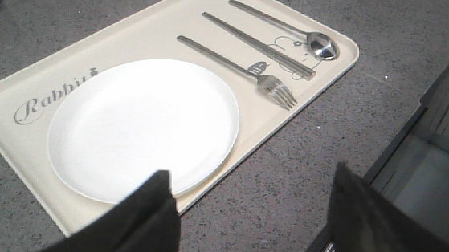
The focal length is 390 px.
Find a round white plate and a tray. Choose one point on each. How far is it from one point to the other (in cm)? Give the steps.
Round white plate: pixel (145, 117), depth ≈ 41.3 cm
Tray: pixel (33, 91), depth ≈ 44.0 cm
Difference across the image ≈ 13.4 cm
Depth difference = 44.0 - 41.3 = 2.7 cm
Distance = sqrt(difference across the image^2 + depth difference^2) = sqrt(13.4^2 + 2.7^2) = 13.7 cm
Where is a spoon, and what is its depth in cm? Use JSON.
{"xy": [324, 47], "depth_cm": 49.2}
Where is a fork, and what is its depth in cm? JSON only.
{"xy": [270, 85], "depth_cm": 43.1}
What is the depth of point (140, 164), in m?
0.374
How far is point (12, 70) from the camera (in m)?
0.467
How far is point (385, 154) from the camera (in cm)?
39.9
